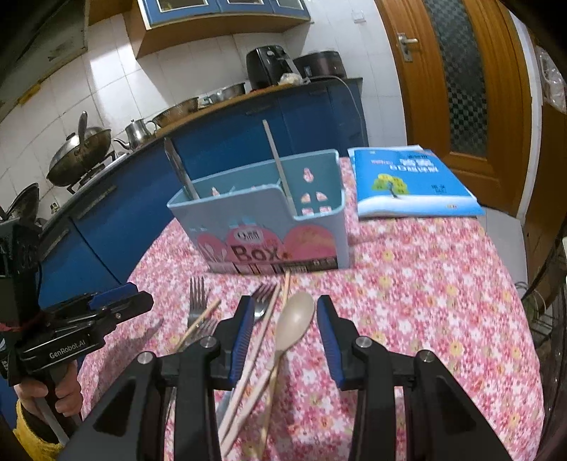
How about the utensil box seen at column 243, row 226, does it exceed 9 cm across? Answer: Yes.
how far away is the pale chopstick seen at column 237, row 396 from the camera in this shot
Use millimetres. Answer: Looks like 147 mm.
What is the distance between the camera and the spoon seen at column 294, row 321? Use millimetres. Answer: Somewhere near 185 mm.
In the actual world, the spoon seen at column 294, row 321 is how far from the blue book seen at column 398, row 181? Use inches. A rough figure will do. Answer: Looks like 11 in.
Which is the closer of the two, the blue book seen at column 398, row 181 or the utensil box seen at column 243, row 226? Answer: I'd say the utensil box.
